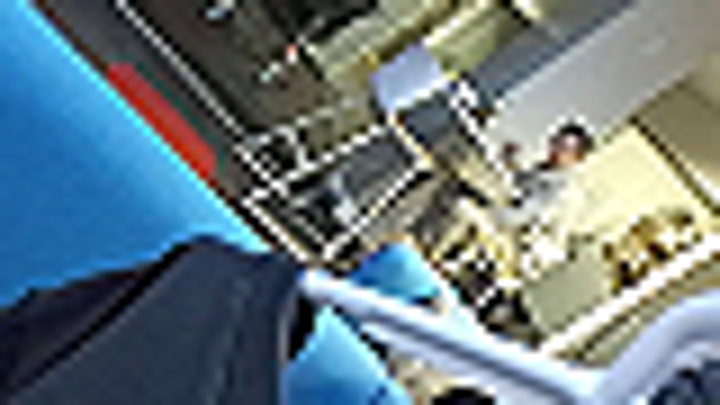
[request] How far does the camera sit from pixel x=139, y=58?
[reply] 3.53 m
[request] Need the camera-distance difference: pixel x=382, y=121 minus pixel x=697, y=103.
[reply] -0.81 m
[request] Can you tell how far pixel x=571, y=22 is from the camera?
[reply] 4.01 m
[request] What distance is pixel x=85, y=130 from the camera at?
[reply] 0.96 m
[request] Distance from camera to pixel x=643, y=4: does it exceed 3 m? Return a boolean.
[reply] true
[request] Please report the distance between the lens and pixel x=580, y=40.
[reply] 4.01 m
